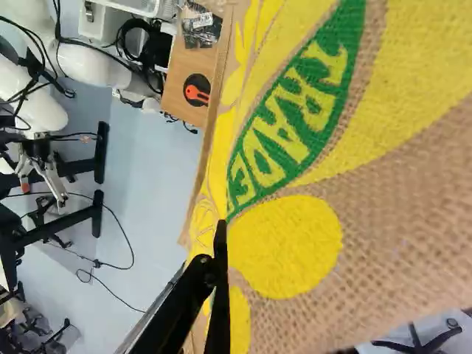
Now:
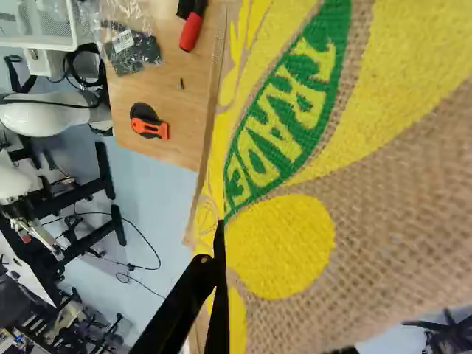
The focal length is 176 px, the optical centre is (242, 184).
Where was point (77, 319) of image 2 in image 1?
[14, 322]
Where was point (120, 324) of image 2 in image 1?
[66, 331]
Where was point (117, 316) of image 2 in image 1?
[64, 322]
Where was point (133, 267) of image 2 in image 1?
[100, 264]
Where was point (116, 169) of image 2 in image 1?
[114, 153]
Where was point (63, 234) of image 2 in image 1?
[29, 214]
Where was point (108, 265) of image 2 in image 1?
[70, 258]
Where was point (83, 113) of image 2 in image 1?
[126, 78]
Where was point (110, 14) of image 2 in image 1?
out of view
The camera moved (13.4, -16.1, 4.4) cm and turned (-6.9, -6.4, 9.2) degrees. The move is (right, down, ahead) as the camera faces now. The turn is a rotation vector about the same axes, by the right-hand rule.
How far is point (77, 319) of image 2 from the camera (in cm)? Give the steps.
In image 1: (14, 322)
Lens distortion: too large to triangulate
Estimated depth ≈ 361.3 cm
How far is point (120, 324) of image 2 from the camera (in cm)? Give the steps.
In image 1: (66, 331)
Lens distortion: too large to triangulate
Estimated depth ≈ 289.3 cm
